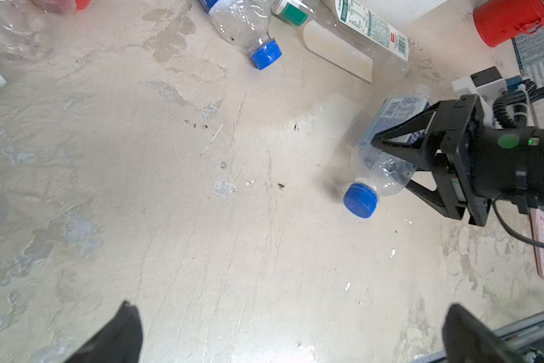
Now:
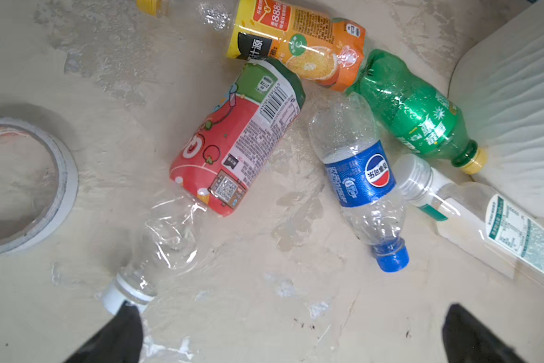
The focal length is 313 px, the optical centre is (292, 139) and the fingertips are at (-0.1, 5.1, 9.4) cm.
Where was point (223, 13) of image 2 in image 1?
out of view
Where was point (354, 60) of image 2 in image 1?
out of view
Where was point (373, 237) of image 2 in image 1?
[244, 32]
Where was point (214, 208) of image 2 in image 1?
out of view
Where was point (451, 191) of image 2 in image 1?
out of view
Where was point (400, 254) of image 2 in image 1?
[271, 47]
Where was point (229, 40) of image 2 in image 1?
out of view
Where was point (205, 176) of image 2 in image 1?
out of view
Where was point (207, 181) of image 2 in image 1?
out of view
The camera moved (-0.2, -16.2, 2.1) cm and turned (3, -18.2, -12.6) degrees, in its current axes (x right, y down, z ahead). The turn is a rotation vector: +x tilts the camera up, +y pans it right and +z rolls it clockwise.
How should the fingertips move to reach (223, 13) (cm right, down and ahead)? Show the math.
Match in image 1: out of view, so can't triangulate
Estimated depth ~ 26.1 cm
Right of the camera ~ -5.7 cm
Down from the camera ~ -9.8 cm
Offset = (right, down, depth) - fingertips = (-5.7, -9.8, 26.1) - (-0.1, 5.1, 9.4) = (-5.6, -14.9, 16.7) cm
Would closing now pinch that exact spot? no
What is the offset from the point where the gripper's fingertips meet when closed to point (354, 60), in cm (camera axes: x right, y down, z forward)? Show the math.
Match in image 1: out of view, so can't triangulate
Estimated depth ~ 28.8 cm
Right of the camera ~ 5.8 cm
Down from the camera ~ -6.8 cm
Offset = (right, down, depth) - fingertips = (5.8, -6.8, 28.8) - (-0.1, 5.1, 9.4) = (5.9, -11.9, 19.4) cm
Would closing now pinch that exact spot? no
